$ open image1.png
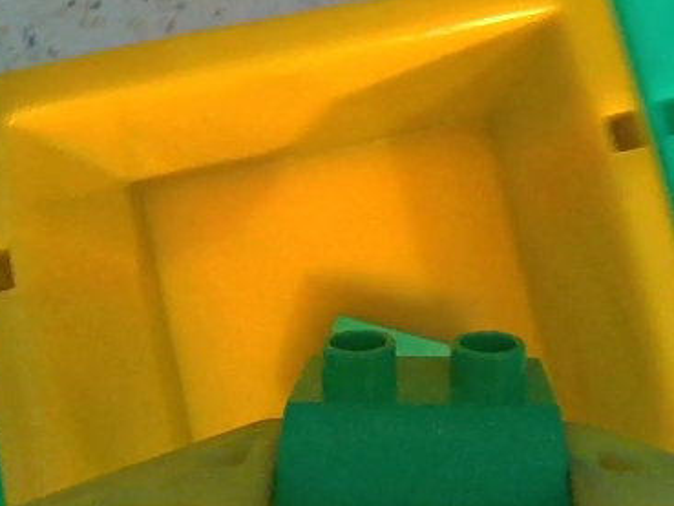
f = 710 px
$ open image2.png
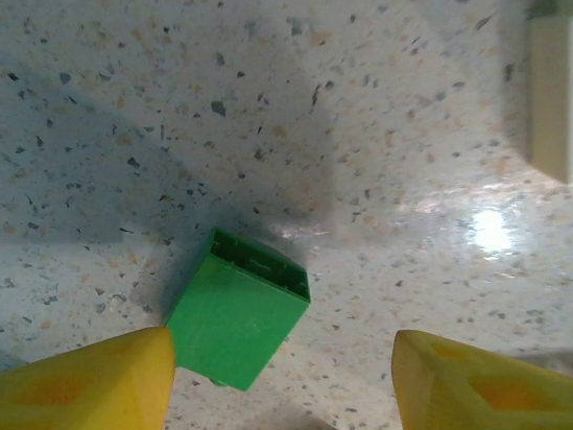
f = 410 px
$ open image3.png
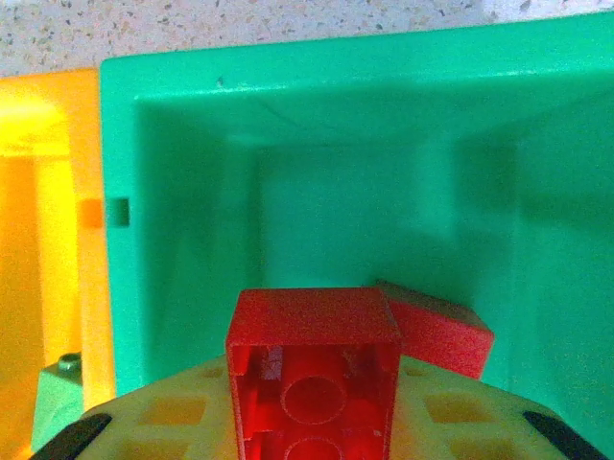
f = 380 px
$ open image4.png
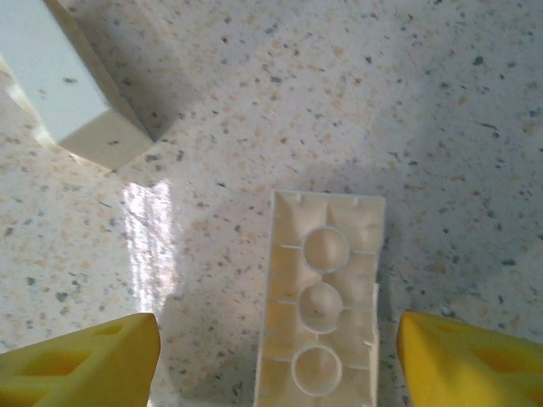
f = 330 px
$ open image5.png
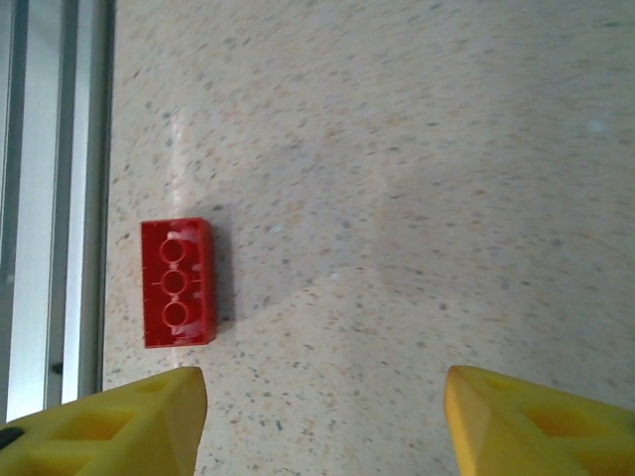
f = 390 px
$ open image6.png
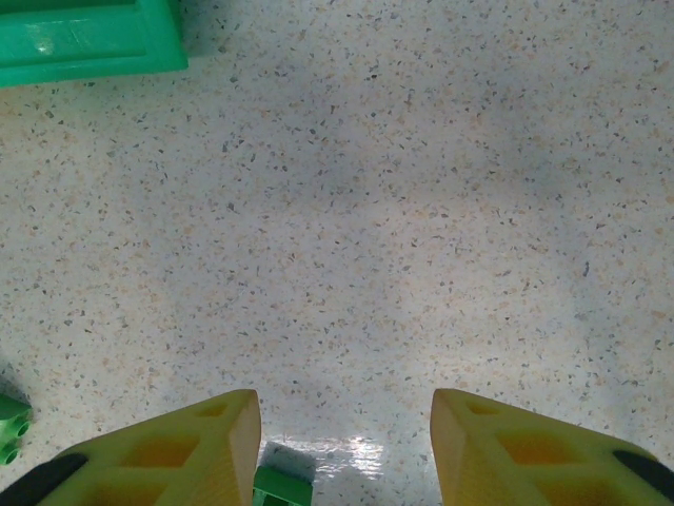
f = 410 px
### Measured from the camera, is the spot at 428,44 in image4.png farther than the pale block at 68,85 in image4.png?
yes

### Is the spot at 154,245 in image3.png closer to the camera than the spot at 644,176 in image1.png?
yes

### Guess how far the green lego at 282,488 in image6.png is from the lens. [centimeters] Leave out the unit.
20.8

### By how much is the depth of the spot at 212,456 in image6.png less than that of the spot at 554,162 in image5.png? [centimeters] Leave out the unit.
15.9

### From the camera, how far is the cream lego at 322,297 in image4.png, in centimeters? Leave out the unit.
11.2

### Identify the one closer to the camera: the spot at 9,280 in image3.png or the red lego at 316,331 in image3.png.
red lego at 316,331 in image3.png

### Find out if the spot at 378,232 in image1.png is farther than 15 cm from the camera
yes

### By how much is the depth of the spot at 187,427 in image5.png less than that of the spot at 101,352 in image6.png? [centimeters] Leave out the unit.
14.3

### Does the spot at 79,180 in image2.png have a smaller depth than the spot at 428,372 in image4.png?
no

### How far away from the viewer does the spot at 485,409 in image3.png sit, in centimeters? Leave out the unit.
6.4

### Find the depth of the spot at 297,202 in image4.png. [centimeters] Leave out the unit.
11.5

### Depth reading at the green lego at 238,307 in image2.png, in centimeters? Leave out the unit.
11.1

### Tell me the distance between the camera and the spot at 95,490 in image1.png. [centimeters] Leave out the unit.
7.5

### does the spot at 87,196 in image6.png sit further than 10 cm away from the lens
yes

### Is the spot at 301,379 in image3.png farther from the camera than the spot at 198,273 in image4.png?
no

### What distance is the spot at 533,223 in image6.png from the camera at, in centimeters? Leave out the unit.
21.7

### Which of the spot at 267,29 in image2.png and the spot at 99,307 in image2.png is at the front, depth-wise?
spot at 267,29 in image2.png

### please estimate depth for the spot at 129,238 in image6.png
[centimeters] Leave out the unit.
22.2

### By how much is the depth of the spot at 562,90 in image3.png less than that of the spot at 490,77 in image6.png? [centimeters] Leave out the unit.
14.1

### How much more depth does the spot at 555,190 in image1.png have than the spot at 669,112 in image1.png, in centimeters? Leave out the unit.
3.1

